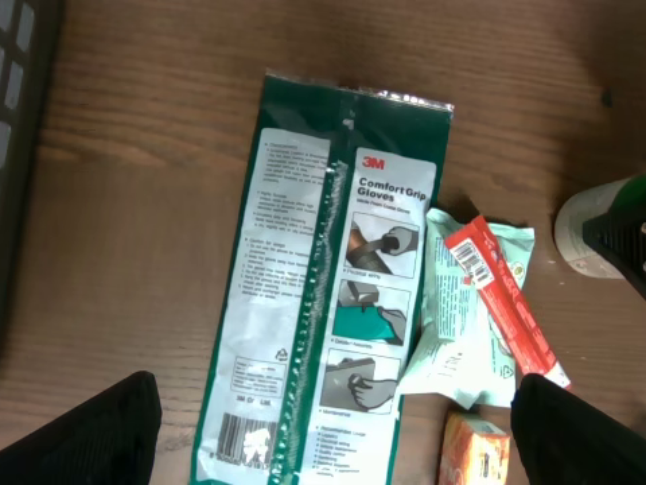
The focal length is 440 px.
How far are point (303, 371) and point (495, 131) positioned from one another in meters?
0.228

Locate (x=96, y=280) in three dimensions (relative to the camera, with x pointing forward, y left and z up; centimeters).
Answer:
(30.2, 15.6, -2.6)

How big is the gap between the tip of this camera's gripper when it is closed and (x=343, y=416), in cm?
21.3

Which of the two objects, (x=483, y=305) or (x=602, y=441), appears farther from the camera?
(x=483, y=305)

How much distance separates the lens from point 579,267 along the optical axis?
1.034 ft

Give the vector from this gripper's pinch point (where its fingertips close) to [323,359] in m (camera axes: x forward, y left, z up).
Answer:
(0.199, 0.001, -0.044)

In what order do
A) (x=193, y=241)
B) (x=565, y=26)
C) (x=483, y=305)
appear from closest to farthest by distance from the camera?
(x=483, y=305) < (x=193, y=241) < (x=565, y=26)

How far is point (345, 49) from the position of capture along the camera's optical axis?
0.329 m

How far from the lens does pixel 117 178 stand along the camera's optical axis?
1.014 feet

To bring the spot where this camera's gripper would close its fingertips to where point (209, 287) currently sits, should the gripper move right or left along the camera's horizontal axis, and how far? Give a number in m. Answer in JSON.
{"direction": "left", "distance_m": 0.081}

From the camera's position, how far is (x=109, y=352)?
0.299 meters

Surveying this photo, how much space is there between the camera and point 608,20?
1.138 ft

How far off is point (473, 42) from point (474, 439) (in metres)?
0.287

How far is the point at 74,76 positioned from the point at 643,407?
0.487m

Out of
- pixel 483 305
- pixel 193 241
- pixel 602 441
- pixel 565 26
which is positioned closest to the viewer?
pixel 602 441

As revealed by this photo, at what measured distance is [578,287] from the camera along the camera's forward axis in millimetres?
326

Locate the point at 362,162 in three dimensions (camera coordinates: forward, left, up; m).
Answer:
(0.309, -0.028, 0.057)

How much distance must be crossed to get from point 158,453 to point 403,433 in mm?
169

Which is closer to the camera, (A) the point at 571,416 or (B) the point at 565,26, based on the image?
(A) the point at 571,416

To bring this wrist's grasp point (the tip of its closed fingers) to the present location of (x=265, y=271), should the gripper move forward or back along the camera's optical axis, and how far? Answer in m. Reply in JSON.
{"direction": "forward", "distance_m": 0.202}

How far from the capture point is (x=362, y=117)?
0.315 meters

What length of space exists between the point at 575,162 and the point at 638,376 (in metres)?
0.171

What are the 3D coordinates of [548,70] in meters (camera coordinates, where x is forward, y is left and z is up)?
(0.339, -0.178, 0.136)

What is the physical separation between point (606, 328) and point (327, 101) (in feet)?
0.888

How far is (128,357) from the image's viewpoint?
11.79 inches

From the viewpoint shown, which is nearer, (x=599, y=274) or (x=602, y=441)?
(x=602, y=441)

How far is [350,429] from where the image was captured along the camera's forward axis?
291 mm
